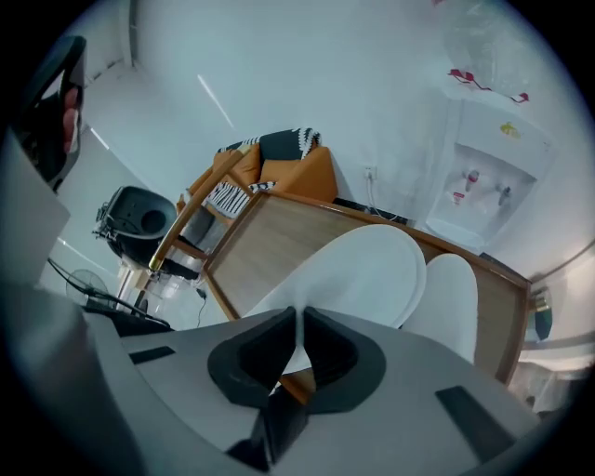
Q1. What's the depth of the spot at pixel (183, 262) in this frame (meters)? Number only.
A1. 1.810

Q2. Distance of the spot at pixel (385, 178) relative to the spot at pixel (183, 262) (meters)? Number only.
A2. 2.647

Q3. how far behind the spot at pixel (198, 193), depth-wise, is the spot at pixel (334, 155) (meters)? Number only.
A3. 0.462

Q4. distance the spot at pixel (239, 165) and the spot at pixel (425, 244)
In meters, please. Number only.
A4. 1.312

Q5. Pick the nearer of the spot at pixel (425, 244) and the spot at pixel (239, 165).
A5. spot at pixel (425, 244)

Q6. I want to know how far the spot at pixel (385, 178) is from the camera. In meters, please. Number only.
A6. 0.662

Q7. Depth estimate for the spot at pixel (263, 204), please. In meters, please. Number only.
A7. 0.379

